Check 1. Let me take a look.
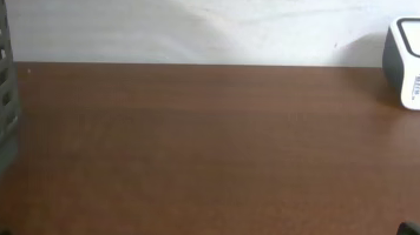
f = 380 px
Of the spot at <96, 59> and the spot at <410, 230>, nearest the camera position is the spot at <410, 230>.
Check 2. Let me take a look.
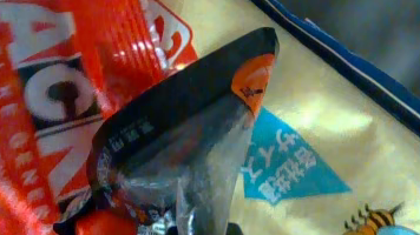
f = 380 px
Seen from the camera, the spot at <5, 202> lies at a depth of 89 mm.
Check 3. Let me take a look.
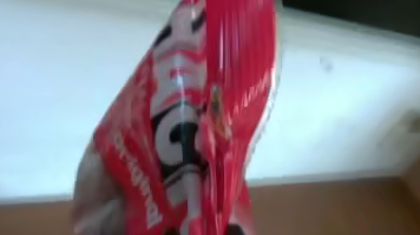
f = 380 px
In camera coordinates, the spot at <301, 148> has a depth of 891 mm.
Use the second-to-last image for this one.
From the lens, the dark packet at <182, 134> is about 88 mm away.
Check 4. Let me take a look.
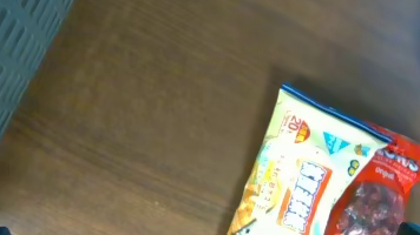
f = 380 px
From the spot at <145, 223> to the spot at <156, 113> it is 130 mm.
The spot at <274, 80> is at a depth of 480 mm.
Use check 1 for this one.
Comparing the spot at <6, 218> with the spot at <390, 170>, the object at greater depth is the spot at <390, 170>.
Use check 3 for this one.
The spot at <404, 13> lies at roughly 716 mm from the camera.
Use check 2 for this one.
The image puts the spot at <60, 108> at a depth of 90 mm.
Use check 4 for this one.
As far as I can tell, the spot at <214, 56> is 473 mm from the camera.
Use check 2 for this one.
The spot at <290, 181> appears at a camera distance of 105 mm.
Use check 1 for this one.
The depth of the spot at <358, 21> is 594 mm.
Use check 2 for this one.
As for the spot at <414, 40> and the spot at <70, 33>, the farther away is the spot at <414, 40>.
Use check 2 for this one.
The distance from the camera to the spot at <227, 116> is 89 mm.
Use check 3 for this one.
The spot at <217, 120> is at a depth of 93 mm.
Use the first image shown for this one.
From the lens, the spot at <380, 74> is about 595 mm away.
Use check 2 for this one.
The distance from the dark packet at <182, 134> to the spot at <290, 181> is 36 mm.
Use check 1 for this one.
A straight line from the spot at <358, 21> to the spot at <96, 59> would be 438 mm long.
